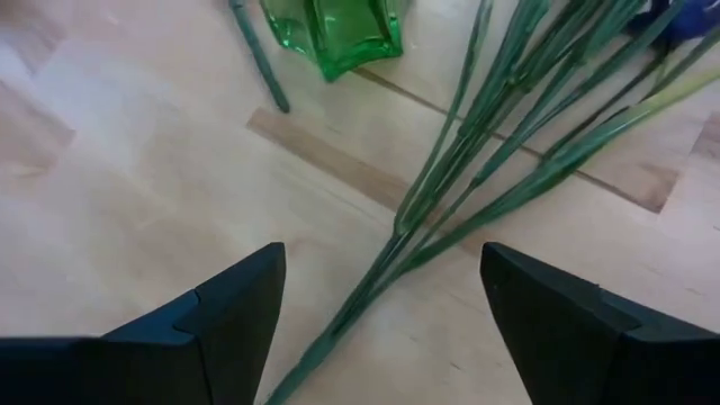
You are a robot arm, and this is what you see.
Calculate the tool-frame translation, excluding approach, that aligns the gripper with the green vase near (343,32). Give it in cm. left by 1.7 cm; up by 6.7 cm
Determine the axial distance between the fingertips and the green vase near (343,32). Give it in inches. 2.6 in
